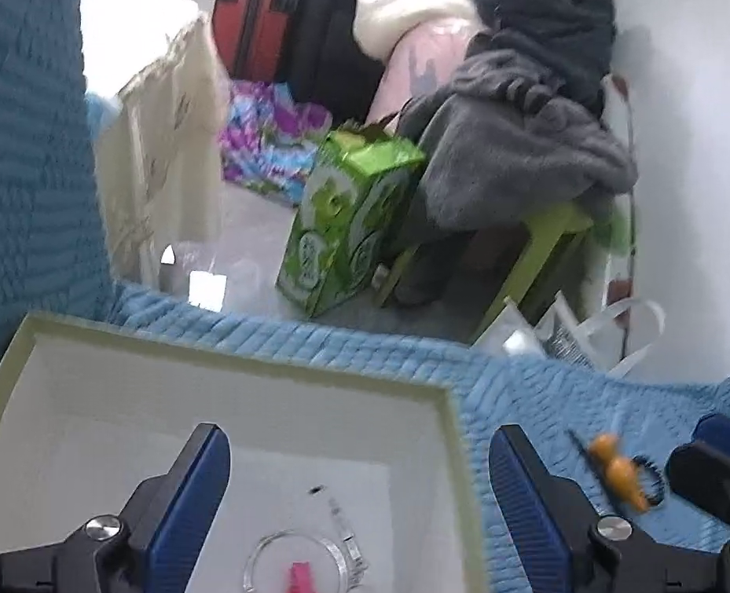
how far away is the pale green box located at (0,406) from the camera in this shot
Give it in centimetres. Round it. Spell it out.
Nineteen centimetres
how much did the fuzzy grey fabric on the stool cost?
can't tell its price from a photo
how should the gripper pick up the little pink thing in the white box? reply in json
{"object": "small pink item", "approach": "from above, clear of the box walls", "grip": "gentle pinch on its sides", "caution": "avoid snagging the clear ring around it", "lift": "slowly and straight up"}
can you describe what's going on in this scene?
a gripper with dark, blue-lined fingers is hovering over an open, shallow white box on a blue textured cloth, with a pink item and a clear ring-shaped thing inside. to the right on the cloth are some small orange and black items. behind that, on the floor, there's a bright green carton, a stool piled with clothes or fabric, and some bags.
